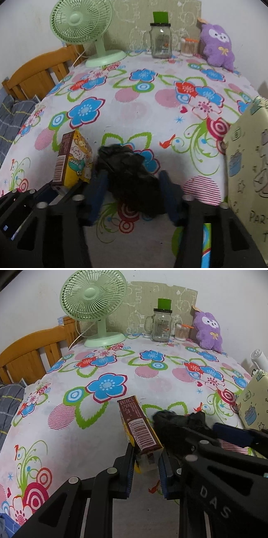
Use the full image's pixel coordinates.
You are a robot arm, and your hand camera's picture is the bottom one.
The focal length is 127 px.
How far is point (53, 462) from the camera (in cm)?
12.8
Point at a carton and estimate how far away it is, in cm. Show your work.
Position in the image: (138, 426)
Edges: (127, 438), (152, 428)
Span in the image = √((152 - 127)² + (438 - 428)²) = 27 px
True span ≈ 2.3 cm
Depth = focal length · true span / span in the image = 127 · 2.3 / 27 = 10.8 cm
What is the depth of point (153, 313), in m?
0.452
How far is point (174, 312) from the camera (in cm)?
44.9
